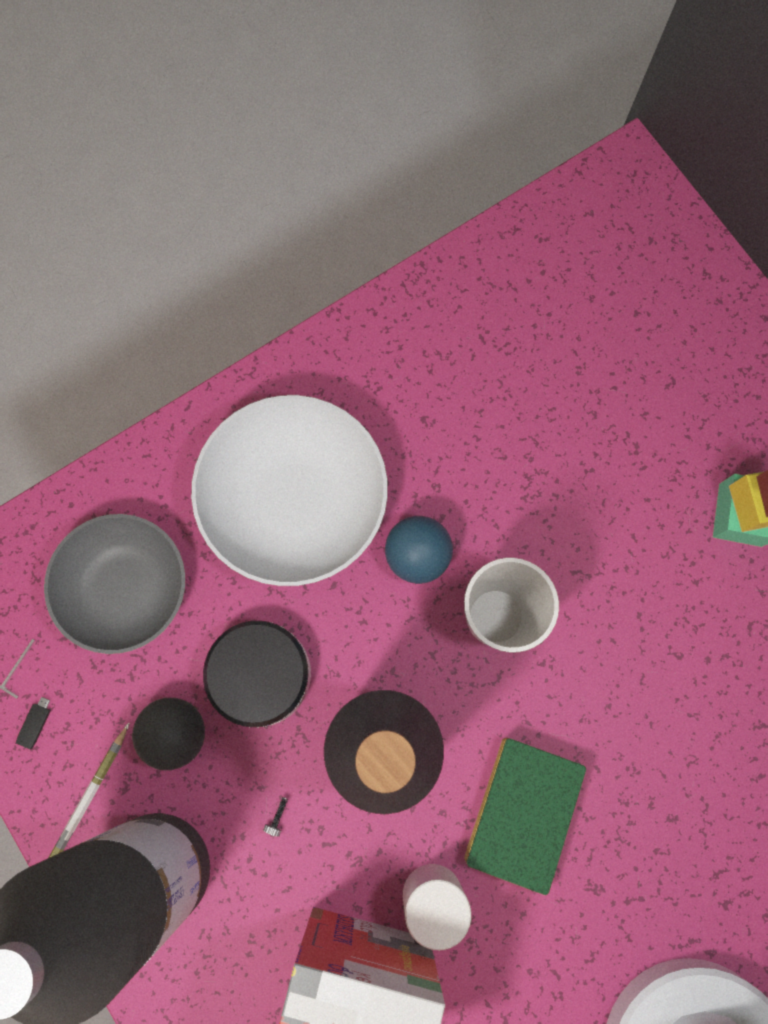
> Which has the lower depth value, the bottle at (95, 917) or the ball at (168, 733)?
The bottle
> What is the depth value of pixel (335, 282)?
162.5 cm
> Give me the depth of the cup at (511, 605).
78.1 cm
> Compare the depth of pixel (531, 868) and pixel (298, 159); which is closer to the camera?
Pixel (531, 868)
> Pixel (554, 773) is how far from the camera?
73.1 cm
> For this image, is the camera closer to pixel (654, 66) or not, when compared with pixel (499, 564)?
No
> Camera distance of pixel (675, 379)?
82.9 cm
